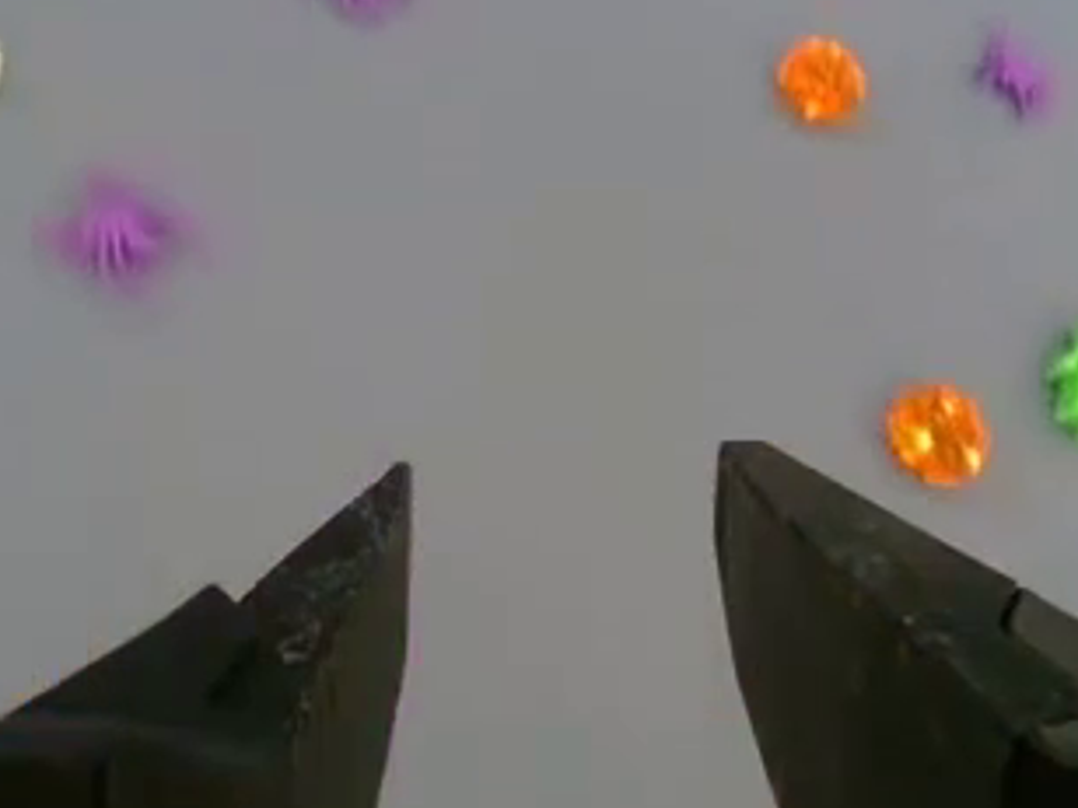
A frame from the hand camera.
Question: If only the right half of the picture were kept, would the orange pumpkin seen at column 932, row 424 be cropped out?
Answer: no

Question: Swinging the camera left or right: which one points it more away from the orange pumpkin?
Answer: left

